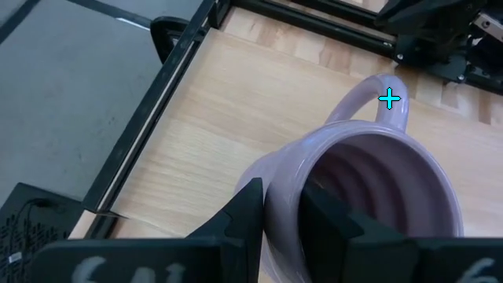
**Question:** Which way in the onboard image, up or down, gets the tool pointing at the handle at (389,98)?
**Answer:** Up.

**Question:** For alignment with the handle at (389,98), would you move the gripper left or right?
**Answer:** Right.

